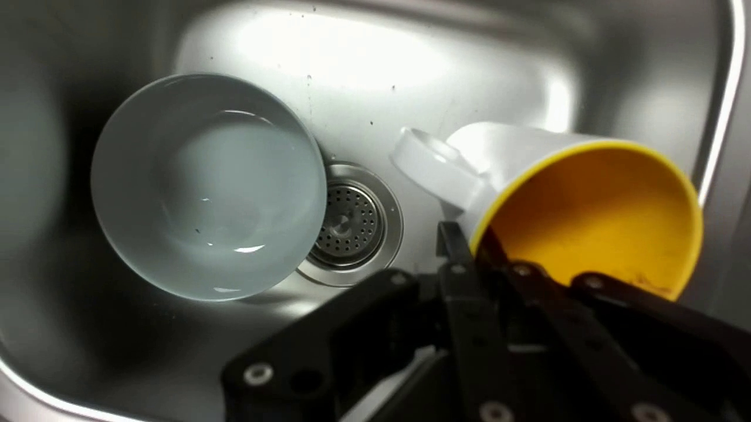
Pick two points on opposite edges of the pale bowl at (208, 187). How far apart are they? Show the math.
Actual span ~ 18.0 cm
Edges: (208, 74), (208, 300)
Span in pixels = 300 - 74 = 226 px
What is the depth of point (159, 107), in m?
0.346
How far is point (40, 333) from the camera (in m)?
0.306
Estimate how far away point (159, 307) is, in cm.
39.4
